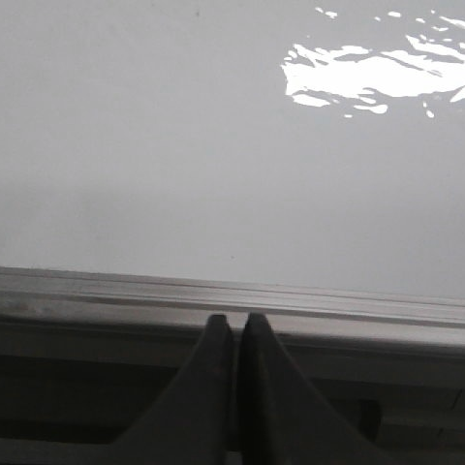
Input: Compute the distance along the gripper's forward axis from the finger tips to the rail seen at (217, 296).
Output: Roughly 6.5 cm ahead of the tips.
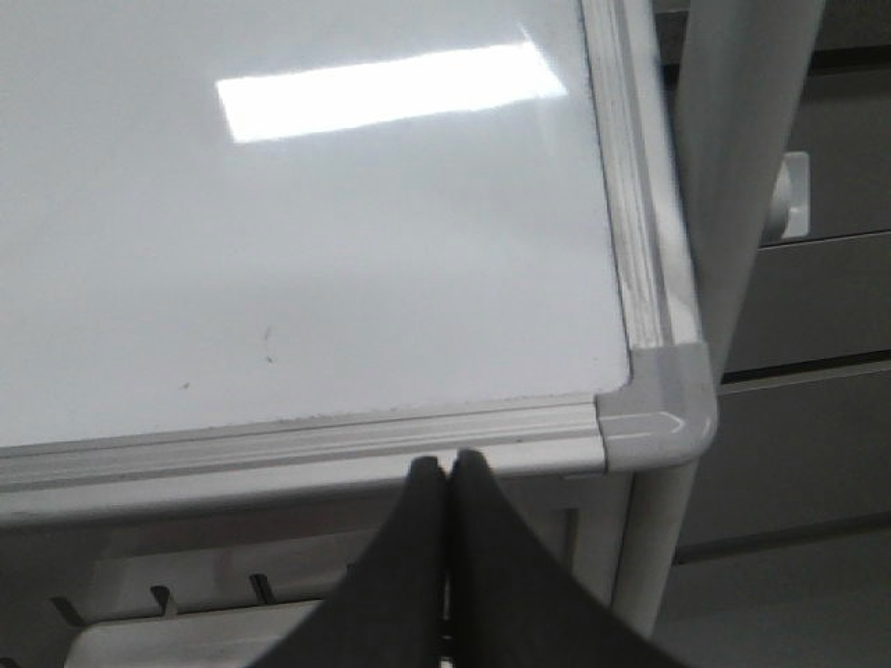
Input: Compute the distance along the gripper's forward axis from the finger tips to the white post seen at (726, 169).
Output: Roughly 7.6 cm ahead of the tips.
